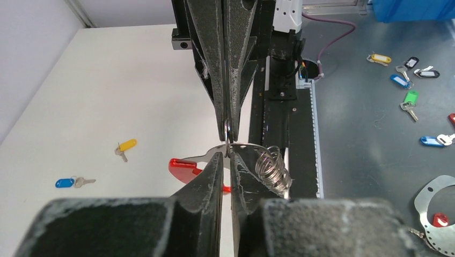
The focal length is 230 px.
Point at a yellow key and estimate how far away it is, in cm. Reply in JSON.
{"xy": [128, 144], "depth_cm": 59.1}
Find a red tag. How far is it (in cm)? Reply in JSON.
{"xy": [440, 219], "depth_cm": 41.5}
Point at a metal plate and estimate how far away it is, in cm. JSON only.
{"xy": [440, 235], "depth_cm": 40.0}
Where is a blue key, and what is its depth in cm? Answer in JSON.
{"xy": [64, 182], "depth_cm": 56.1}
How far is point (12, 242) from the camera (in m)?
0.506
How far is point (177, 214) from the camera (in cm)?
4.1
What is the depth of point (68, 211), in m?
0.033
